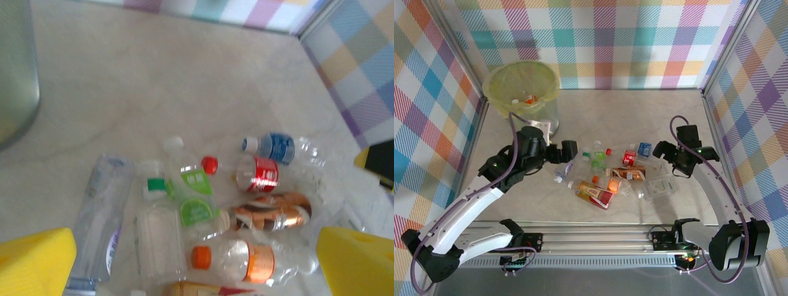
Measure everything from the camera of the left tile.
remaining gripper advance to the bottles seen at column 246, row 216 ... 223 millimeters
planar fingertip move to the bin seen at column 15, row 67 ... 185 millimeters to the left and 39 millimeters up
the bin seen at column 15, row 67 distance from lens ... 249 millimeters
